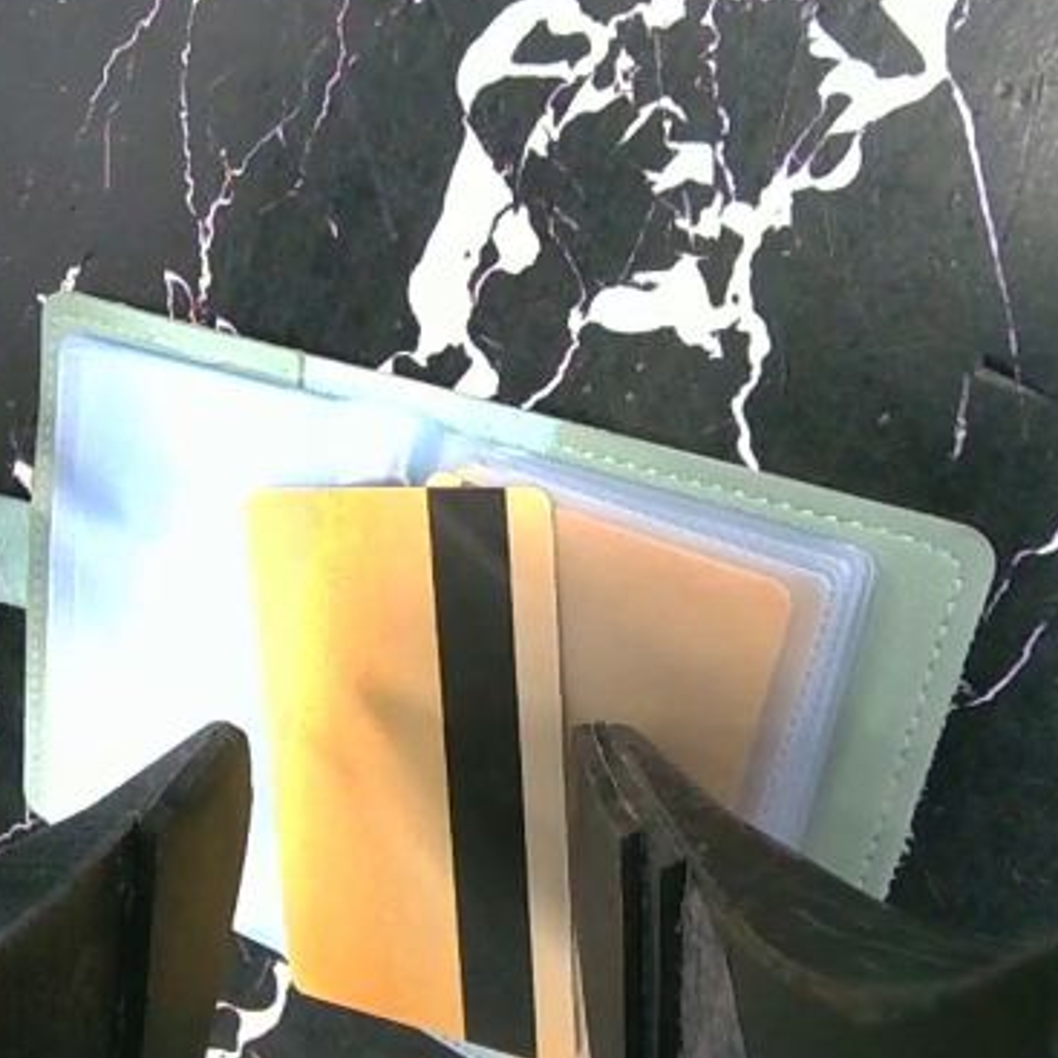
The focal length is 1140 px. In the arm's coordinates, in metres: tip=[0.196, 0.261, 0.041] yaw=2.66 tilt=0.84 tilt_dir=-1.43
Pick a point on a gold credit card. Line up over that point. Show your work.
Gold credit card: pixel (405, 601)
Where the gripper would land: (468, 710)
Error right in the image ~ -0.011 m
Error up in the image ~ 0.015 m
Image right, in the arm's axes = (cos(yaw), sin(yaw)) = (cos(2.66), sin(2.66)) = (-0.886, 0.463)
Image up, in the arm's axes = (-sin(yaw), cos(yaw)) = (-0.463, -0.886)
Move = error right * image right + error up * image up = -0.011 * (-0.886, 0.463) + 0.015 * (-0.463, -0.886) = (0.003, -0.018) m
Target = tip + move = (0.196, 0.261) + (0.003, -0.018) = (0.199, 0.243) m
Length of the move = sqrt(0.003**2 + (-0.018)**2) = 0.018 m
Lined up already (within 0.02 m)? 0.018 < 0.02, so yes
